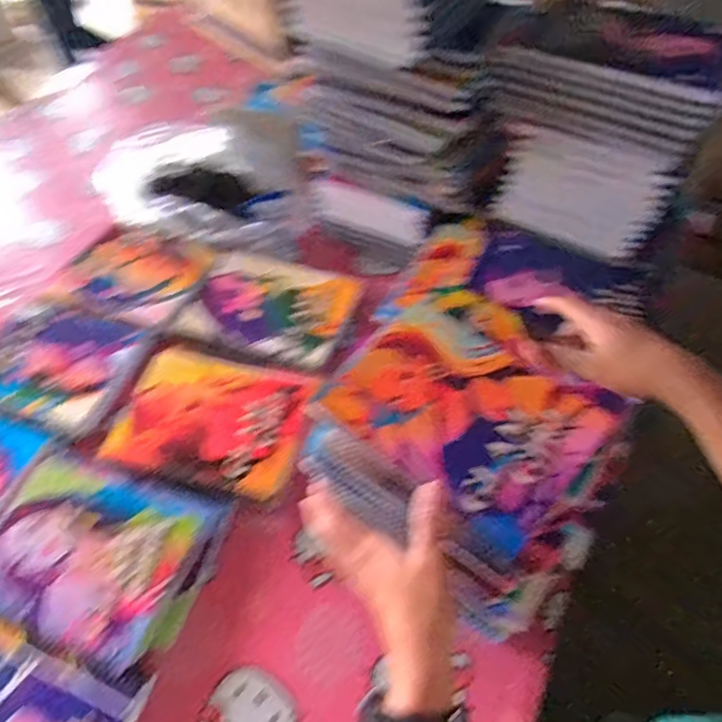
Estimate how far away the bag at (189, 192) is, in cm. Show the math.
Edges: (91, 175), (312, 214)
True size ~ 34.2 cm
Apparent size = sqrt((312 - 91)**2 + (214 - 175)**2) = 224 px
Focal length ~ 590 px
Distance = focal length * true size / apparent size = 590 * 34.2 / 224 = 90.1 cm
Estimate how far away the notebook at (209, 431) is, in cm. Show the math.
Edges: (127, 400), (302, 444)
True size ~ 20.3 cm
Apparent size = sqrt((302 - 127)**2 + (444 - 400)**2) = 180 px
Distance = focal length * true size / apparent size = 590 * 20.3 / 180 = 66.5 cm
